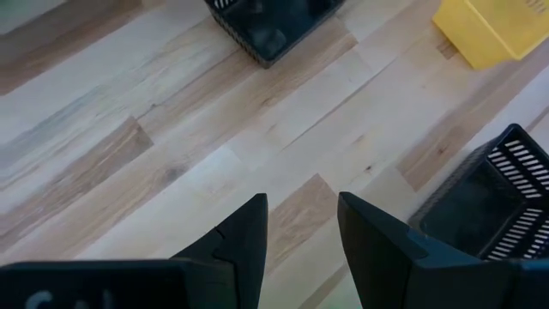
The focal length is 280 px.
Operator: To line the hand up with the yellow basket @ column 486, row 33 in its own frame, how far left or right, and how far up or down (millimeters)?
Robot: Shift 221 mm right and 81 mm up.
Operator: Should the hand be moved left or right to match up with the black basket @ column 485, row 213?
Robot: Hmm, right.
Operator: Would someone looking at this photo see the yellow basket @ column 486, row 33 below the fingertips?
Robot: No.
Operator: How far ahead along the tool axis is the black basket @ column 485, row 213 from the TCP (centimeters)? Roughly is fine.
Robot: The black basket @ column 485, row 213: 18 cm.
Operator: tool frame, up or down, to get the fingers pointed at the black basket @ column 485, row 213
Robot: You'd move down.
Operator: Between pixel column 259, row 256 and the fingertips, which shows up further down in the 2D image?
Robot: Pixel column 259, row 256 is further down in the 2D image.
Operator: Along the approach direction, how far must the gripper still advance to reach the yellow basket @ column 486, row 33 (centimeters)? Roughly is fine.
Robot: 24 cm ahead.
